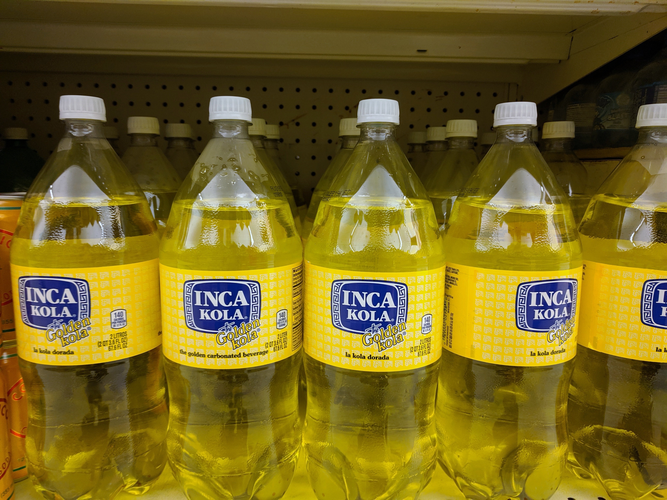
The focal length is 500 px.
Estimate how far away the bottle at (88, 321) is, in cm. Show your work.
Edges: (75, 96), (95, 499)
Physical size ≈ 32.4 cm
Apparent size = sqrt((95 - 75)^2 + (499 - 96)^2) = 403 px
Depth = focal length * physical size / apparent size = 500 * 32.4 / 403 = 40.2 cm
